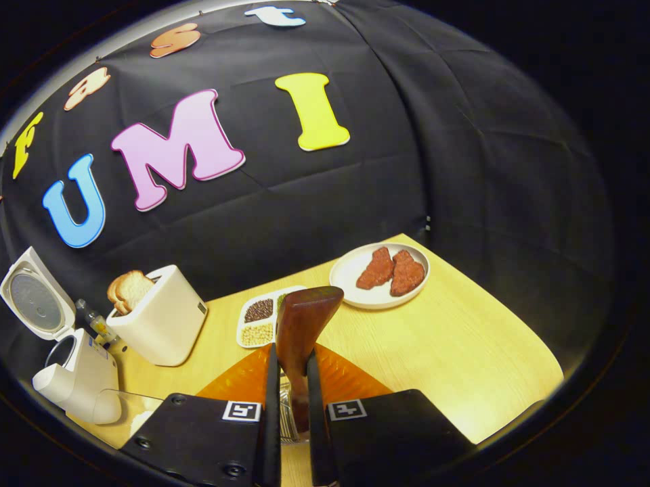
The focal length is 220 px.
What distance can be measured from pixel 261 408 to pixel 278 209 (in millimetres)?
565

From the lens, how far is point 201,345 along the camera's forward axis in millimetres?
356

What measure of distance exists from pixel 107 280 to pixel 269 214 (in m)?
0.686

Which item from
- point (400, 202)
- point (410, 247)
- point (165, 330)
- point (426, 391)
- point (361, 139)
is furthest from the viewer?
point (400, 202)

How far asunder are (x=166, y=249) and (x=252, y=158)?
0.402 meters

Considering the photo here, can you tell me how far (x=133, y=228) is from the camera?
46.8cm

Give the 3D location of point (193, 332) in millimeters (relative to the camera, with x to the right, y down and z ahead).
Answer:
(-278, 224, 374)

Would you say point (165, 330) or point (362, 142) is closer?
point (165, 330)

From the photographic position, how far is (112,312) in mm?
254

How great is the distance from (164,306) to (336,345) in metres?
0.333

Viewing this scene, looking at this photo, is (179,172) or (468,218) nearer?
(179,172)

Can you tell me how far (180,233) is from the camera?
525 millimetres

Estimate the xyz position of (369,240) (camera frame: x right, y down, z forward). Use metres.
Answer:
(0.147, -0.012, 0.706)

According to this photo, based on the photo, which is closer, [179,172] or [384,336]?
[384,336]

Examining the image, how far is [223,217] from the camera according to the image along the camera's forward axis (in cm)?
54.7

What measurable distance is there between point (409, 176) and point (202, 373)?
0.829 meters

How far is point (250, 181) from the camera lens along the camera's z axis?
534mm

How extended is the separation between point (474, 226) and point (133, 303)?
0.958 m

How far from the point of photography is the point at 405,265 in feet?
1.352

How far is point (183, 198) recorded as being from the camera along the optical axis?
1.619ft

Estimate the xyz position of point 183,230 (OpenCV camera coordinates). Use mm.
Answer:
(-402, -44, 525)

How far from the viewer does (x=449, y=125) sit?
51.1cm

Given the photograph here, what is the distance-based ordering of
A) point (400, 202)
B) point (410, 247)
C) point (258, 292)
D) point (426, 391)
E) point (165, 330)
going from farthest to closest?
point (400, 202)
point (258, 292)
point (410, 247)
point (165, 330)
point (426, 391)
